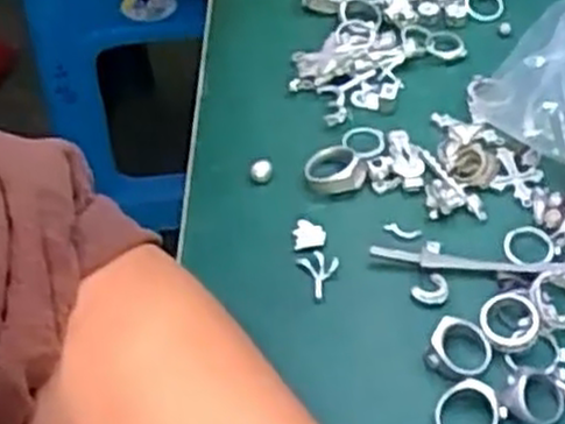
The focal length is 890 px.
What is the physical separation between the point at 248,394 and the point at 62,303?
6.5cm

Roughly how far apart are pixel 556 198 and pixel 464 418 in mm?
115

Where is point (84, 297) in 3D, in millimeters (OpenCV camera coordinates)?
(-64, 28, 297)

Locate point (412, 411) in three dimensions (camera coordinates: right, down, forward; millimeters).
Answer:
(49, 75, 337)

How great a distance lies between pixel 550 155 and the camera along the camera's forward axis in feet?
1.32

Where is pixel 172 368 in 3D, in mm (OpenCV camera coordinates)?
(-34, 49, 283)

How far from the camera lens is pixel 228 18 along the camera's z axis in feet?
1.61

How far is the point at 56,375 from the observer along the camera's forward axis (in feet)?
0.93

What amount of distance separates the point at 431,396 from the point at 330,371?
0.136 feet

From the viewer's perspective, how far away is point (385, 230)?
1.279 ft

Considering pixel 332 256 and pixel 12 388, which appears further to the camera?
pixel 332 256

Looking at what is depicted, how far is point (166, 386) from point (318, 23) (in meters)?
0.26

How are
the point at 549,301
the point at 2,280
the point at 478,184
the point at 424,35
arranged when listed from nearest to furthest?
the point at 2,280 < the point at 549,301 < the point at 478,184 < the point at 424,35

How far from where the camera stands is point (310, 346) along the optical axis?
14.26 inches

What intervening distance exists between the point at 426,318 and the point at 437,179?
0.07m

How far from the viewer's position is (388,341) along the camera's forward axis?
358 mm

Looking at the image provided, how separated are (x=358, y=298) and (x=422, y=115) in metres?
0.11

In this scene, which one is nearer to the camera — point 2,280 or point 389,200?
point 2,280

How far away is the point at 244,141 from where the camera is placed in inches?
16.97

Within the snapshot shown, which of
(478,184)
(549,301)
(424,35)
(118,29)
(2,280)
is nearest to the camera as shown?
(2,280)

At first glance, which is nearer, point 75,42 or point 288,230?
point 288,230

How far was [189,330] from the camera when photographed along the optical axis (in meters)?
0.29

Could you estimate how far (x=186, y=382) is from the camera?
0.921 ft
